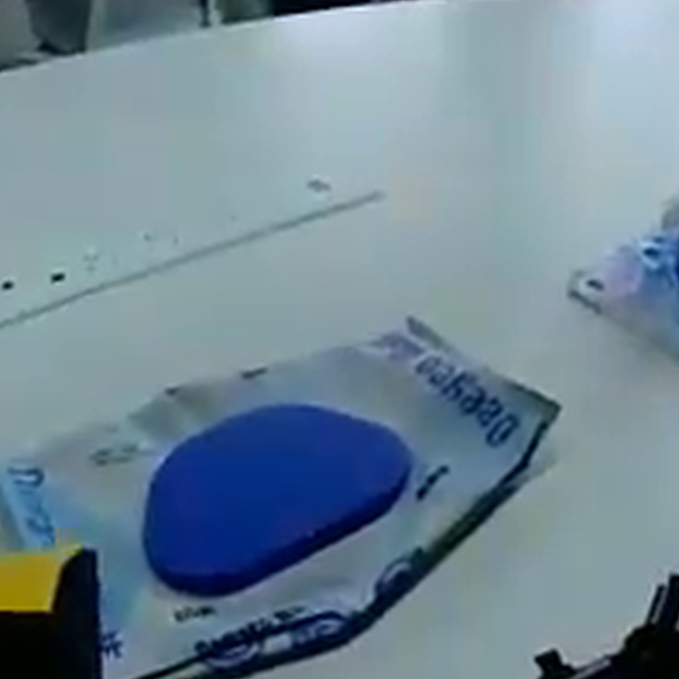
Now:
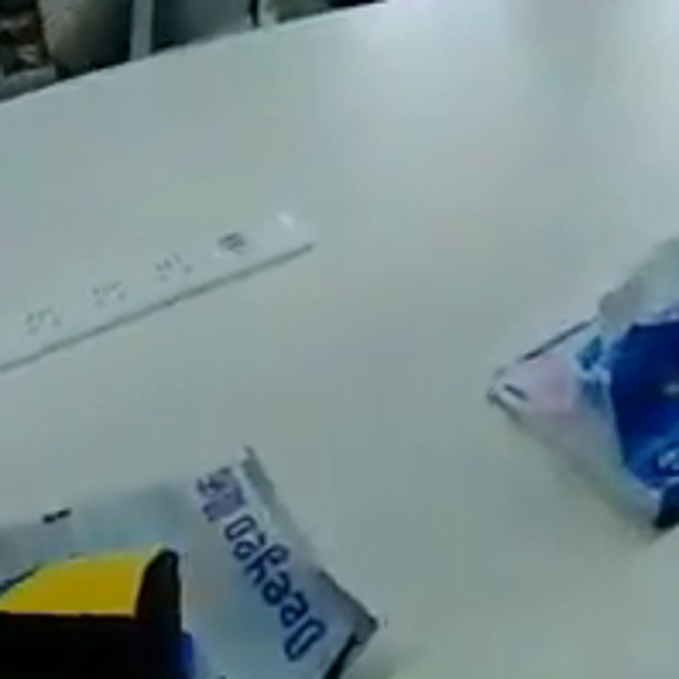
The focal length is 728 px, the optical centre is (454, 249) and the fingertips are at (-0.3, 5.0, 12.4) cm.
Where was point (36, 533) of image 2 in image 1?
[235, 387]
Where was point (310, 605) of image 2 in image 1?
[504, 407]
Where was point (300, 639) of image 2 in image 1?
[498, 431]
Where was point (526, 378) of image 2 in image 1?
[602, 273]
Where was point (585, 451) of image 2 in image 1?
[651, 320]
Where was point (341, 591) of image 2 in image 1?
[532, 393]
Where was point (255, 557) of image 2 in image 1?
[449, 381]
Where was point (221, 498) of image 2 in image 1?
[400, 350]
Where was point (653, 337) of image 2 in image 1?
out of view
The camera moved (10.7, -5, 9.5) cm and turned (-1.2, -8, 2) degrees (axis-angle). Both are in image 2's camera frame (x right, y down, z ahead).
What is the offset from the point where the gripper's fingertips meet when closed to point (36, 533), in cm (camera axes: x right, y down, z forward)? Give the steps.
In image 1: (235, 387)
Lens distortion: too large to triangulate
Depth by eye ≈ 22.5 cm
Right of the camera ≈ -15.7 cm
Down from the camera ≈ 10.6 cm
From the fingertips = (right, down, depth) - fingertips = (-15.7, 10.6, 22.5) - (-0.3, 5.0, 12.4) = (-15.4, 5.6, 10.1) cm
If I closed now, would that point be between the fingertips? no
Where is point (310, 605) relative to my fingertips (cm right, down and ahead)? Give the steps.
In image 1: (504, 407)
Lens distortion: large, but it mostly cancels out here
Without the rotation = (504, 407) rotated by (1.2, 8, -2) degrees = (613, 390)
Parallax in x = 613 - 310 = 303 px
Pixels from centre = 613 - 454 = 159 px
Depth = (focal length × move right - pixels from centre × move ahead) / parallax = (728 × 10.7 - 159 × 9.5) / 303 = (7789.6 - 1510.5) / 303 = 6279.1 / 303 = 20.7 cm
Right of the camera ≈ -4.6 cm
Down from the camera ≈ 11.2 cm
From the fingertips = (right, down, depth) - fingertips = (-4.6, 11.2, 20.7) - (-0.3, 5.0, 12.4) = (-4.3, 6.2, 8.3) cm
If I closed now, would that point be between the fingertips? no
